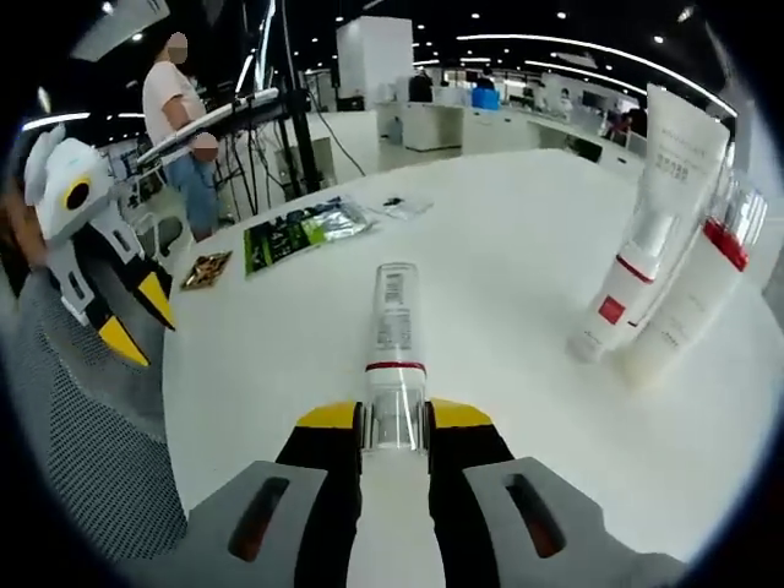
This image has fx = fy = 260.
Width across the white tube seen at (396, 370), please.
24 millimetres.

